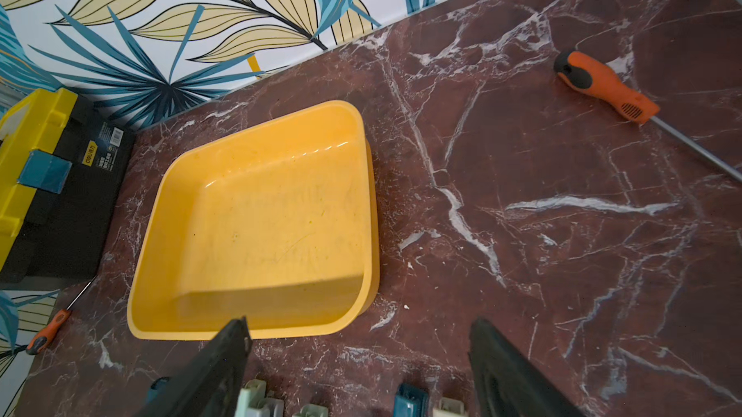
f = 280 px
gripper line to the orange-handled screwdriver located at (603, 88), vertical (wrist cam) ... up: 1.4in
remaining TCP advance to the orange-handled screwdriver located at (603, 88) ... 8.9in
